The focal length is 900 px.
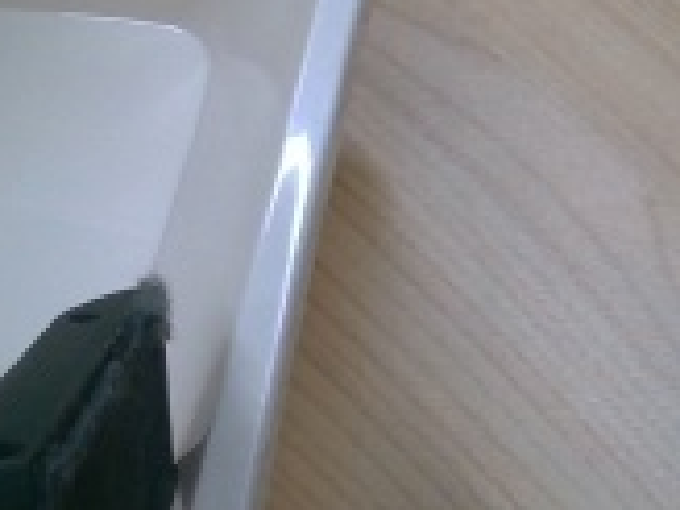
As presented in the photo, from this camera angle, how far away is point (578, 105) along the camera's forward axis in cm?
18.3

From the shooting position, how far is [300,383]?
159mm

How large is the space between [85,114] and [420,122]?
0.07 m

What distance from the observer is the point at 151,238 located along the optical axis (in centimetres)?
17.1

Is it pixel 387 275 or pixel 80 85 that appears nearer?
pixel 387 275

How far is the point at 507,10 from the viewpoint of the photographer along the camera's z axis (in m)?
0.20

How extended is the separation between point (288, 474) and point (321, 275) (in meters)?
0.04

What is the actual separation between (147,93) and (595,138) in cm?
9.1

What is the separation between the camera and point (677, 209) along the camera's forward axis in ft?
0.55

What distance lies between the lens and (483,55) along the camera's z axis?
0.19m

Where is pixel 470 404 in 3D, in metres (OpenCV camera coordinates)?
(0.022, 0.026, 0.154)

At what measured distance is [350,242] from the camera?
0.564 feet

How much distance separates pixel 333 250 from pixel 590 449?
0.06m

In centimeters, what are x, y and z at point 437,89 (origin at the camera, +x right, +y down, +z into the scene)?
(2.0, -3.4, 18.8)

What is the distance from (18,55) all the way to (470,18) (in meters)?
0.10

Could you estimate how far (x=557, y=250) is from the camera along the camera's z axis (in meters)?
0.17

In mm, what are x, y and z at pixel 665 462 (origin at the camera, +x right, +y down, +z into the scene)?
(54, 34, 146)

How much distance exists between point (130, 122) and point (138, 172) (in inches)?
0.48

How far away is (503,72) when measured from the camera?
188mm
